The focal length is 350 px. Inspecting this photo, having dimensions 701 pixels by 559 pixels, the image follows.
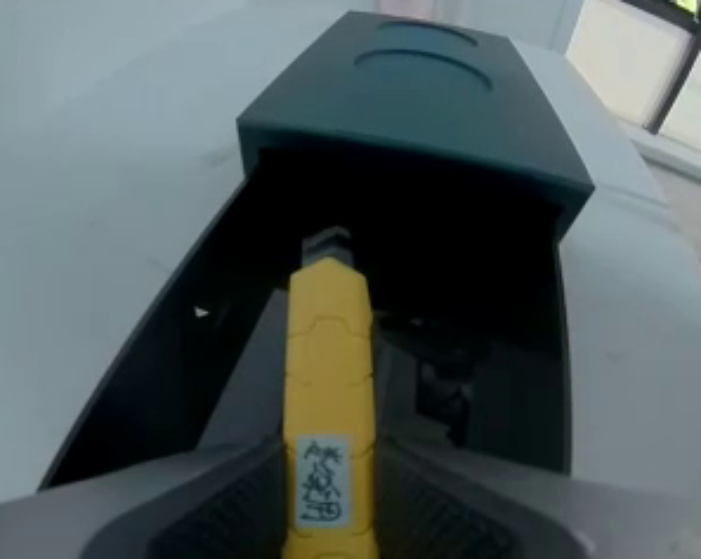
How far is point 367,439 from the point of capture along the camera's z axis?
0.361 ft

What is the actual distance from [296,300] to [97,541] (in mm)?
90

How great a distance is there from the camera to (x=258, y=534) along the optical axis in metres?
0.09

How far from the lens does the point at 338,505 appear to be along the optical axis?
4.10 inches

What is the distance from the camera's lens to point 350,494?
0.10 metres

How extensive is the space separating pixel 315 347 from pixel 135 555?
0.08 m

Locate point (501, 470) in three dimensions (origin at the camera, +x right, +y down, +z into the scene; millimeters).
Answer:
(38, 48, 81)

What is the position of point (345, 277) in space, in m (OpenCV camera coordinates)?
(-0.002, -0.001, 0.126)

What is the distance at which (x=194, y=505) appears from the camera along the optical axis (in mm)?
65

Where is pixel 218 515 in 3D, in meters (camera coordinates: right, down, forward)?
(-0.031, 0.057, 0.073)

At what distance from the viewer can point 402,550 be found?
94mm

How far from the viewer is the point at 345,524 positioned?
0.10 meters

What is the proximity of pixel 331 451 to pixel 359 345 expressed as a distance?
36 millimetres

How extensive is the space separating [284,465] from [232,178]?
17.0cm

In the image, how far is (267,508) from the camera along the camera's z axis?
9.6cm

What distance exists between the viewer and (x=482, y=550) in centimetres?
6.3
